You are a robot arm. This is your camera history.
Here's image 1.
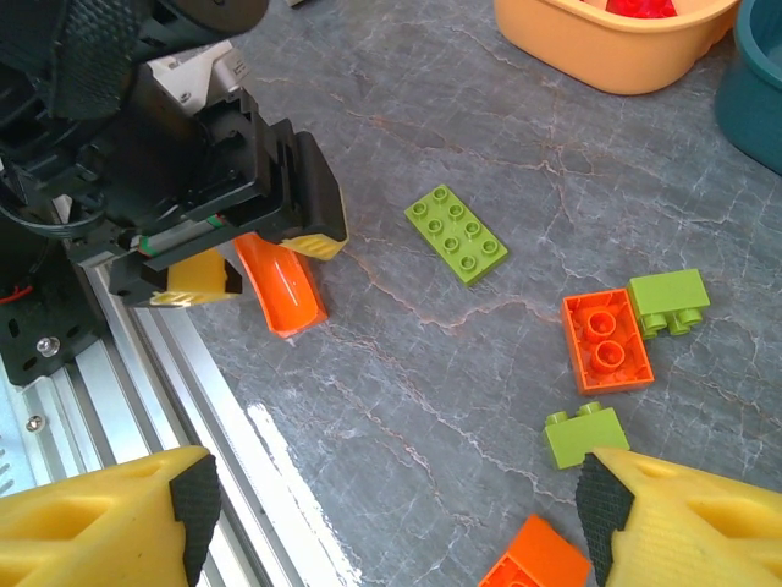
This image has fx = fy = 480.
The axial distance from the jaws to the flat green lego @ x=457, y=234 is 20.3 cm.
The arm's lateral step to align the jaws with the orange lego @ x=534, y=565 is 5.8 cm right.
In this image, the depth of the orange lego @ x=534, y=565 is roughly 19.8 cm.
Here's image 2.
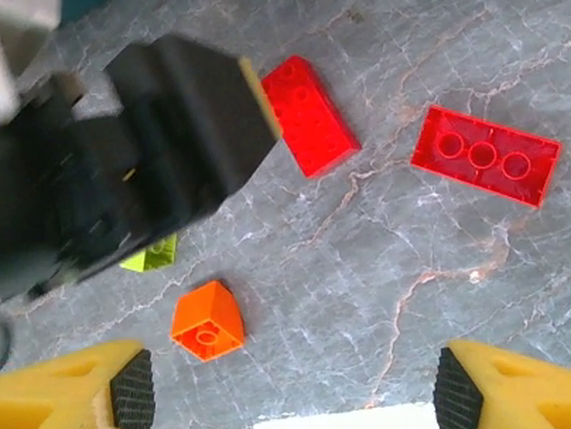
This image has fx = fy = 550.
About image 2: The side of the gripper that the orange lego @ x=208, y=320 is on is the left.
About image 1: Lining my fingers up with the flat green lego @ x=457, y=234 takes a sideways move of 3.6 cm right.
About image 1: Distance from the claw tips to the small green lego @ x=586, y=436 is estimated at 14.7 cm.
